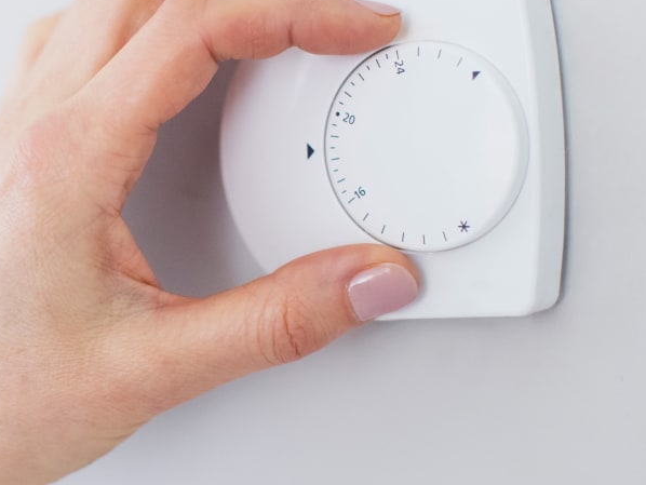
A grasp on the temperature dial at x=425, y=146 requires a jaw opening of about 5cm.
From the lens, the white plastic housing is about 30cm away.
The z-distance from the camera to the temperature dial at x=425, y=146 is 30cm.
